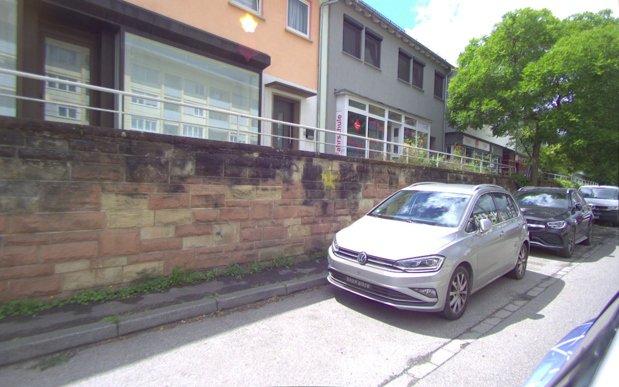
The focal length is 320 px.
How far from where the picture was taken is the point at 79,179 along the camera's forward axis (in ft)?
11.3

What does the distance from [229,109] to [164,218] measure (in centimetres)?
173

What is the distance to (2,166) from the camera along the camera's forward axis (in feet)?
9.98

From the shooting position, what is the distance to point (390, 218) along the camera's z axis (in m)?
4.63

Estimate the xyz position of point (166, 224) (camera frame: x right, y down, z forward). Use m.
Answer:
(-1.77, 0.42, 4.05)

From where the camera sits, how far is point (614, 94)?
9570 millimetres

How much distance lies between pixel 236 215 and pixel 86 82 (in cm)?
235

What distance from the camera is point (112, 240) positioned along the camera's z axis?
3.68 m

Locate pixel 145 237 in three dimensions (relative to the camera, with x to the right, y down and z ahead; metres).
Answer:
(-1.94, 0.56, 3.90)

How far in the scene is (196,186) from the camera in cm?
428

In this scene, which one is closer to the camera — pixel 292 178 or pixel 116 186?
pixel 116 186

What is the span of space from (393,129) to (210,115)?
11.9 meters

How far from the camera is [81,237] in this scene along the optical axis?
3.47 m

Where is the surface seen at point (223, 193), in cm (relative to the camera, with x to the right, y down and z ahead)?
(-116, 6, 453)

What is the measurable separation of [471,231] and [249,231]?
3.06m

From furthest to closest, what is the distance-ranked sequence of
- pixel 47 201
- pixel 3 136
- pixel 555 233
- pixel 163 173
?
pixel 555 233
pixel 163 173
pixel 47 201
pixel 3 136

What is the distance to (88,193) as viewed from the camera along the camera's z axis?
3495 millimetres

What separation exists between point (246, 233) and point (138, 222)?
1.50 m

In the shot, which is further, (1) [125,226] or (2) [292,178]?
(2) [292,178]

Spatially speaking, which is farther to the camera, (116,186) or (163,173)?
(163,173)

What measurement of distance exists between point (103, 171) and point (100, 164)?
0.28ft

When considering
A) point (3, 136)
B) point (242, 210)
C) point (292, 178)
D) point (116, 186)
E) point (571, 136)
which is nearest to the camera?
point (3, 136)

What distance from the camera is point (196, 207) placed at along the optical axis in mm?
4292
